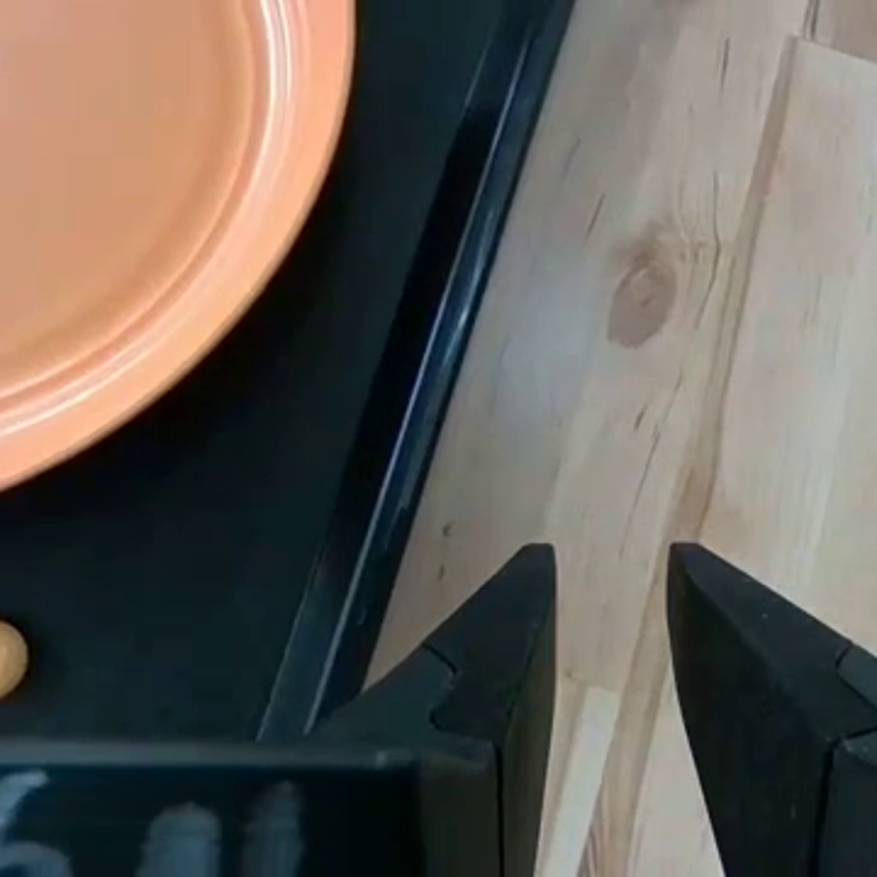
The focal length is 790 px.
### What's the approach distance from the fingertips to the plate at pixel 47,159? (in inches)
Roughly 5.0 inches.

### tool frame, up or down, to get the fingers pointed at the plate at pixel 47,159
Up.

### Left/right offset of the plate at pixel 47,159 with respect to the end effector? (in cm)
14.6 centimeters left.

